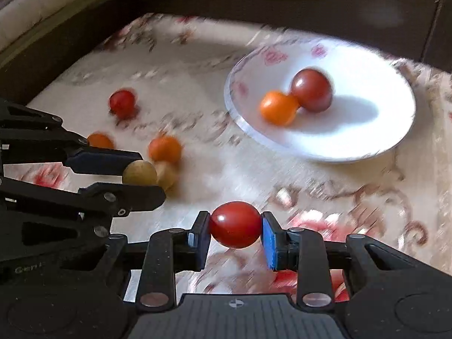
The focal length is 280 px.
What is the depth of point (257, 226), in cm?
13.5
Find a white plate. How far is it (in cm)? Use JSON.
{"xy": [370, 116], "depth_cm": 25.4}
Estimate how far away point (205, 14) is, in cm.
39.6
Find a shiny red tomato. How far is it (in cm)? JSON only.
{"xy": [235, 226], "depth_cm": 13.2}
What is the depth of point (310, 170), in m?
0.232
